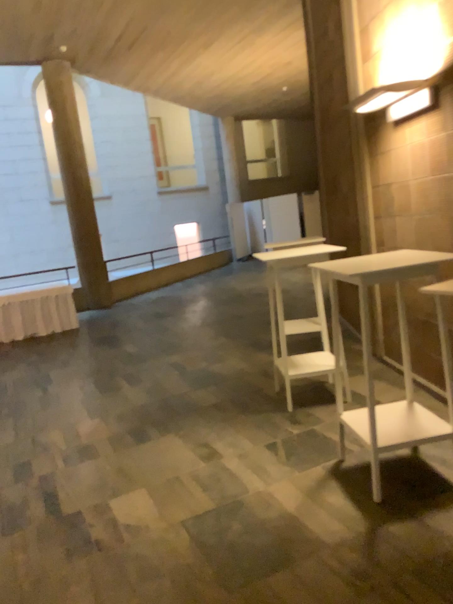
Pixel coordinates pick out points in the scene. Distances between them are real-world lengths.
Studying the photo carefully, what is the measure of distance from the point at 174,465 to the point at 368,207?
285cm

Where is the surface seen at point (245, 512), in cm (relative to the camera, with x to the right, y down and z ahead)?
(10, 110, 254)

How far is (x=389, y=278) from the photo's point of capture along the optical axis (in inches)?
94.0

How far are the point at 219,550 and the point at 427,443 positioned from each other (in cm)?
138

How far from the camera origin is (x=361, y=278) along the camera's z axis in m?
2.39

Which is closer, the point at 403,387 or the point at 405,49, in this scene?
the point at 403,387

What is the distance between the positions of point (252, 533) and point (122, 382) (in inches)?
108

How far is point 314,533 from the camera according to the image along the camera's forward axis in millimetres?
2307

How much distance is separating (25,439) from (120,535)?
1685 mm

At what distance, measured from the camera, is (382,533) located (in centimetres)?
225

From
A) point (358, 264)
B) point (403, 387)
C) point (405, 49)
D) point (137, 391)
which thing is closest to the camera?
point (358, 264)

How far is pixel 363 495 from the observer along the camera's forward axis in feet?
8.38

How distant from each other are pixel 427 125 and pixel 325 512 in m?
2.49

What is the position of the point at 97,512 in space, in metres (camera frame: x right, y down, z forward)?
(-0.70, 1.17, 2.71)

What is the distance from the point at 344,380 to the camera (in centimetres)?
289

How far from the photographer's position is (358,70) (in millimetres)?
4344

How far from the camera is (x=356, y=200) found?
4988 mm

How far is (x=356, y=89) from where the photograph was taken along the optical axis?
445 centimetres

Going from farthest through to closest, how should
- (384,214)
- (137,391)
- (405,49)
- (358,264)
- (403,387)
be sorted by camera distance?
(137,391), (384,214), (405,49), (403,387), (358,264)

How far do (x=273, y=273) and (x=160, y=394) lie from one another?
1.57m

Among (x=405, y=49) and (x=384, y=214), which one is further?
(x=384, y=214)

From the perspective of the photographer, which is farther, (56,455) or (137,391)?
(137,391)

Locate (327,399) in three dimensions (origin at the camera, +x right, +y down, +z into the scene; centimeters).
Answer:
(80, 81, 392)
